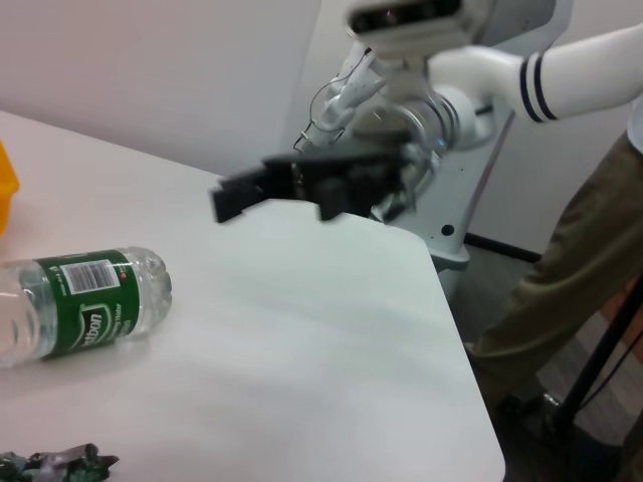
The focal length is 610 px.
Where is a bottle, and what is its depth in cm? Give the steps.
Pixel: (78, 301)
Opposite edges: (77, 255), (88, 346)
Apparent size = sqrt((88 - 77)^2 + (346 - 255)^2) = 92 px
Real size ≈ 5.8 cm
Distance from the camera = focal length * real size / apparent size = 610 * 5.8 / 92 = 38.5 cm
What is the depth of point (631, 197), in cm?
132.1
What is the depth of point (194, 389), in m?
0.404
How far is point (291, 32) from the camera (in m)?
0.753
